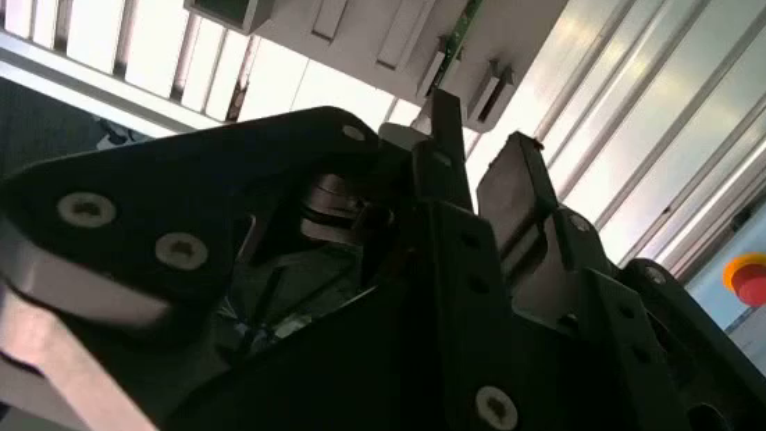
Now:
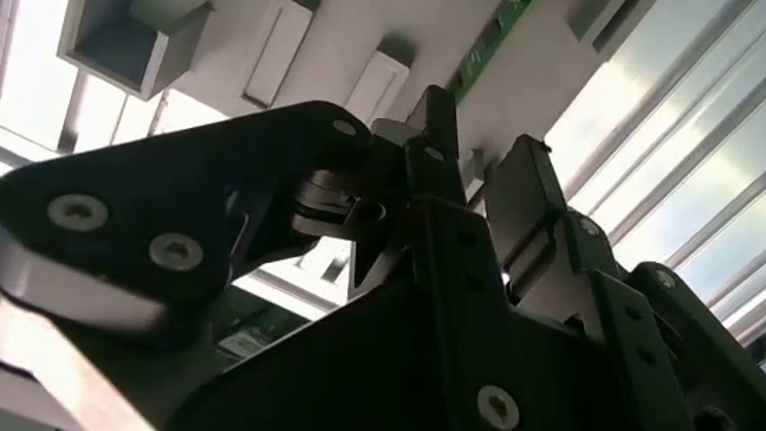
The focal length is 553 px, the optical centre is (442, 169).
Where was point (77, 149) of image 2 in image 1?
[182, 98]
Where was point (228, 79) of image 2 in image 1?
[300, 22]
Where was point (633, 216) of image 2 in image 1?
[624, 106]
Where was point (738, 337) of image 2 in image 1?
[728, 209]
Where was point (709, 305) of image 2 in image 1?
[699, 181]
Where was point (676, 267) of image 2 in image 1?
[665, 149]
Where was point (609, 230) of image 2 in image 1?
[606, 121]
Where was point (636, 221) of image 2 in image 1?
[627, 111]
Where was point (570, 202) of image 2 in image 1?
[572, 99]
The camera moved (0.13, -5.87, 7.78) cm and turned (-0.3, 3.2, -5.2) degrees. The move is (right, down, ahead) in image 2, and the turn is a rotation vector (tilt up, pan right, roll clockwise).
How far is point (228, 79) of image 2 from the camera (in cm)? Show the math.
Same point in image 1: (300, 22)
Lens distortion: small
Without the rotation = (300, 22) rotated by (0.3, -3.2, 5.2) degrees = (281, 3)
Disparity in y = 3 - 79 = -76 px
Pixels from centre = 3 - 169 = -166 px
Depth = (focal length × move down - pixels from centre × move ahead) / disparity = (553 × (-5.87) - (-166) × 7.78) / (-76) = (-3246.11 - (-1291.48)) / (-76) = -1954.63 / (-76) = 25.7 cm
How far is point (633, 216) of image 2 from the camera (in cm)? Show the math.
Same point in image 1: (624, 106)
Lens distortion: small
Without the rotation = (624, 106) rotated by (0.3, -3.2, 5.2) degrees = (595, 119)
Disparity in y = 119 - 216 = -97 px
Pixels from centre = 119 - 169 = -50 px
Depth = (focal length × move down - pixels from centre × move ahead) / disparity = (553 × (-5.87) - (-50) × 7.78) / (-97) = (-3246.11 - (-389)) / (-97) = -2857.11 / (-97) = 29.5 cm
